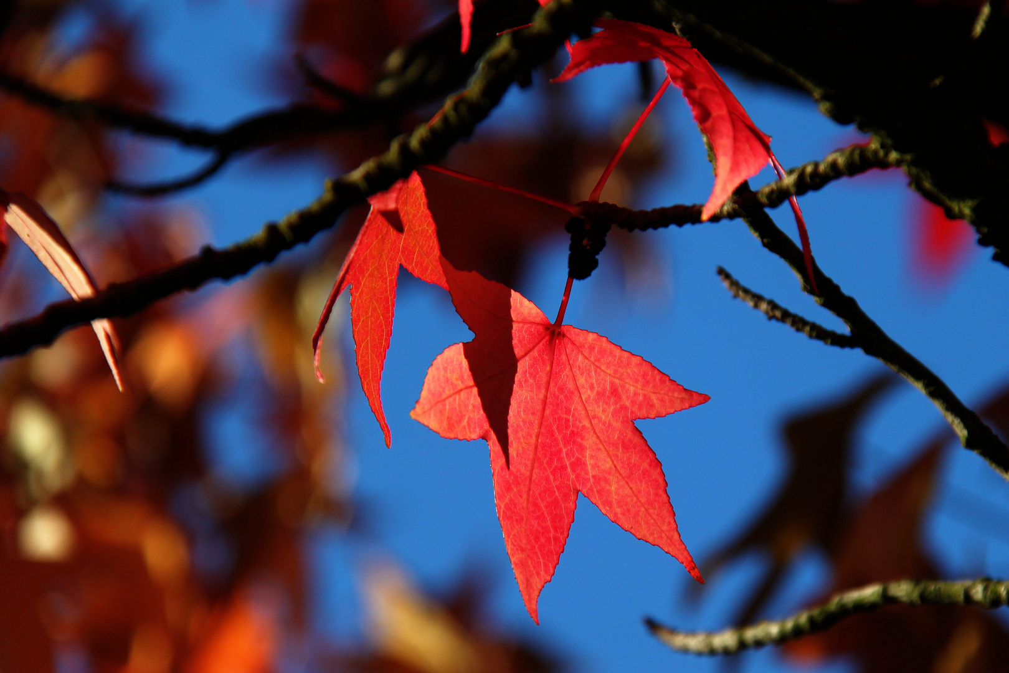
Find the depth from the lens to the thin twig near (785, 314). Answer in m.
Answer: About 0.247 m
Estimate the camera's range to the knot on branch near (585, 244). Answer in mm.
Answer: About 230 mm
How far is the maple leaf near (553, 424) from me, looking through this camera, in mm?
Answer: About 246 mm
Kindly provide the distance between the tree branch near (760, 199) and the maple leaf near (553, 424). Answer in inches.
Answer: About 3.2 in
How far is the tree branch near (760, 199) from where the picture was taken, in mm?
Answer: About 205 mm
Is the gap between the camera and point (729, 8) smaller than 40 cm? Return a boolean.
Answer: True
